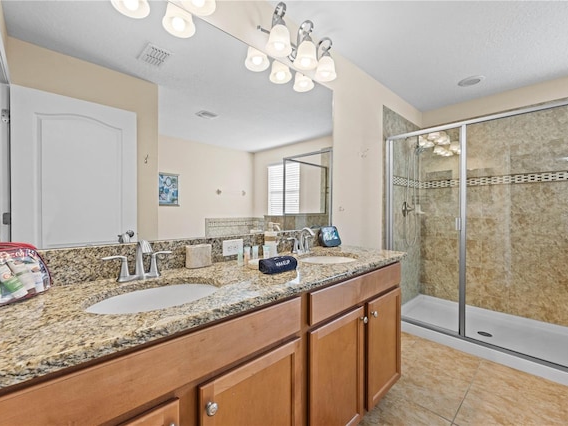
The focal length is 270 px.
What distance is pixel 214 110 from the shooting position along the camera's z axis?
1.43m

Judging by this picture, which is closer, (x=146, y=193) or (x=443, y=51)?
(x=146, y=193)

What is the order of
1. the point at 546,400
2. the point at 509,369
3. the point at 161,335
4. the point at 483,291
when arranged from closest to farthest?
1. the point at 161,335
2. the point at 546,400
3. the point at 509,369
4. the point at 483,291

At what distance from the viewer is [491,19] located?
5.99 ft

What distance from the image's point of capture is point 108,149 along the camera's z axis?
1.09 m

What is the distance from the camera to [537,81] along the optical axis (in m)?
2.59

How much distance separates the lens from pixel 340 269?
1.25m

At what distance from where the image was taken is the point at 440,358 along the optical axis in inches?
87.1

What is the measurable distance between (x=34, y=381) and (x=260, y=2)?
2006mm

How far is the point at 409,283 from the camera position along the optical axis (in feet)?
10.2

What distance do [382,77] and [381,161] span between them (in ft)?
2.54

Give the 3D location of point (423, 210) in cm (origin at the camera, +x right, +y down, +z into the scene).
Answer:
(163, -3, 324)

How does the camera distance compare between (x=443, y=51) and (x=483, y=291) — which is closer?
(x=443, y=51)

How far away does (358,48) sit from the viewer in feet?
7.01

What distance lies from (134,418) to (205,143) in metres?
1.11

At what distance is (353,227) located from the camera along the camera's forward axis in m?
2.37

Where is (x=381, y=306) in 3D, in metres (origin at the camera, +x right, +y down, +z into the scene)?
(0.53, 0.51, 1.50)

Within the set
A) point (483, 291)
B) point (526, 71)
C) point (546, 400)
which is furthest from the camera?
point (483, 291)

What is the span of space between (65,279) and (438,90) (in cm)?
334

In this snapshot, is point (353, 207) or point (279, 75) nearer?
point (279, 75)

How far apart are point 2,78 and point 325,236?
5.74 ft

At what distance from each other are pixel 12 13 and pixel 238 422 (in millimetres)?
1509

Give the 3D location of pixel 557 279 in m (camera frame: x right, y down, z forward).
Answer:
(2.48, 0.61, 2.54)
